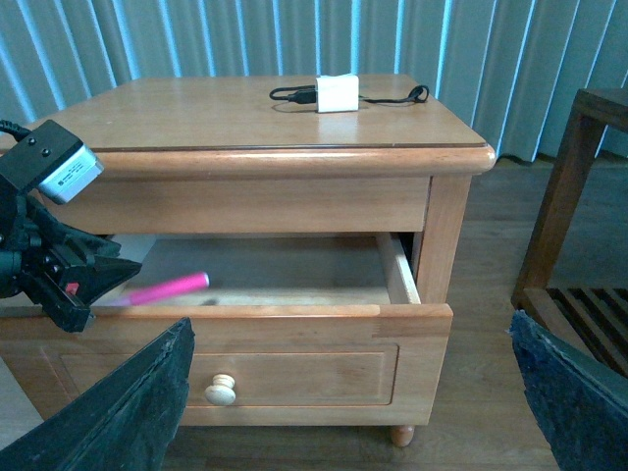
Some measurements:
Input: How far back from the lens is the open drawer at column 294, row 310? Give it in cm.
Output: 31 cm
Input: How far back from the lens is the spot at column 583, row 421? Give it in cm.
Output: 8 cm
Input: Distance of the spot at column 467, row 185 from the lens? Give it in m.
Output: 0.36 m
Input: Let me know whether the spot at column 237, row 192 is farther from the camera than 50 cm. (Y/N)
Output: N
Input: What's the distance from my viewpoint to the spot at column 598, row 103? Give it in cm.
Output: 63 cm
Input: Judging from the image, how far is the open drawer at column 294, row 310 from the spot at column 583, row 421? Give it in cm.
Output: 24 cm
